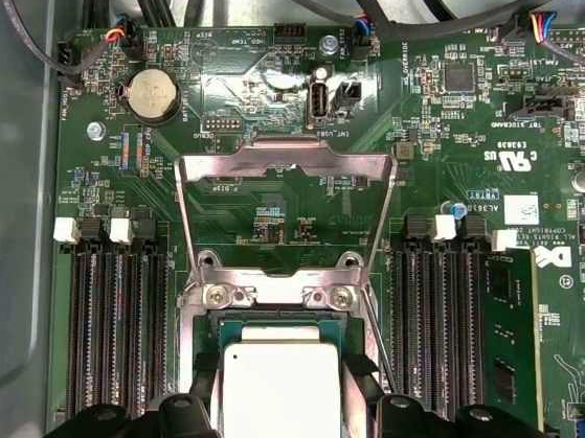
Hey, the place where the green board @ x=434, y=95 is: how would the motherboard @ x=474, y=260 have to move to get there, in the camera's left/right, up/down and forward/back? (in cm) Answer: Left: 1.0 cm; up: 6.4 cm; forward: 1.1 cm.
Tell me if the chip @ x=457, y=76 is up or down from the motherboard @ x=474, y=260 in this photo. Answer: Up.
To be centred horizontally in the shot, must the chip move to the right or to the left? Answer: Left.
